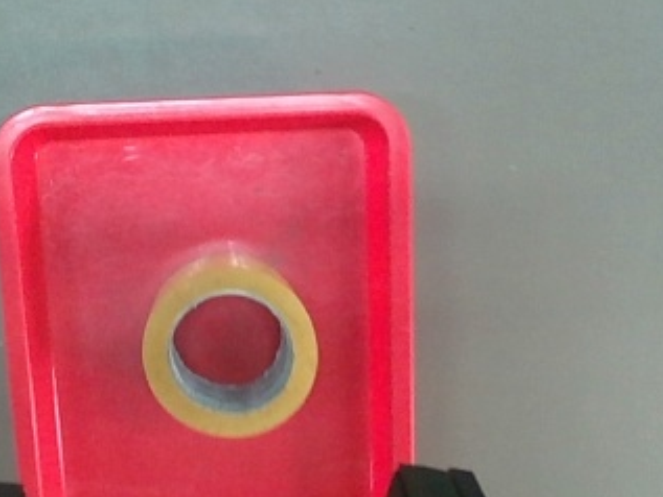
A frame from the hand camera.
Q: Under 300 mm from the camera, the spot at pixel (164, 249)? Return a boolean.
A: false
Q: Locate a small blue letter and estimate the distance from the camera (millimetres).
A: I'd need a view that shows the small blue letter, and this one doesn't.
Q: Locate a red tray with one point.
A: (49, 356)
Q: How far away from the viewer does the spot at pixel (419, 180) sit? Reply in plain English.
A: 559 mm, roughly.
